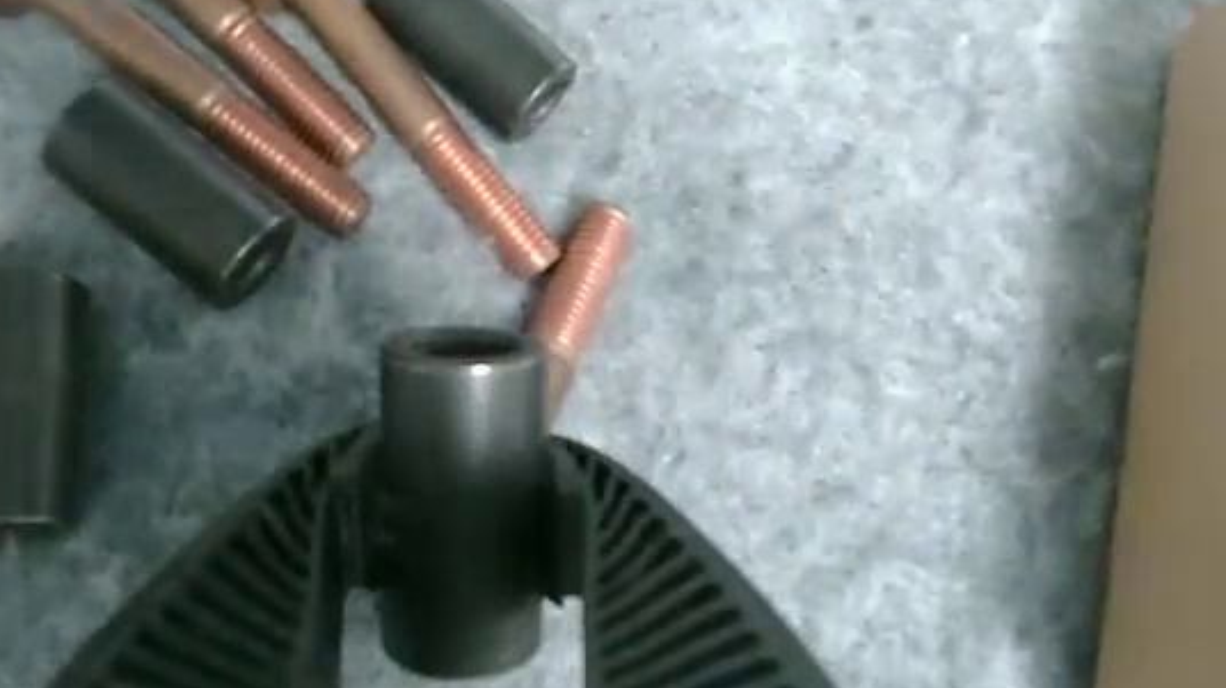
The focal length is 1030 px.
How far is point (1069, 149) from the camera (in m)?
0.20
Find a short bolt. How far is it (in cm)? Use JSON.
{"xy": [572, 296], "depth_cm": 16.0}
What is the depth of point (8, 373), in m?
0.13
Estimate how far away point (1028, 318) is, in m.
0.18
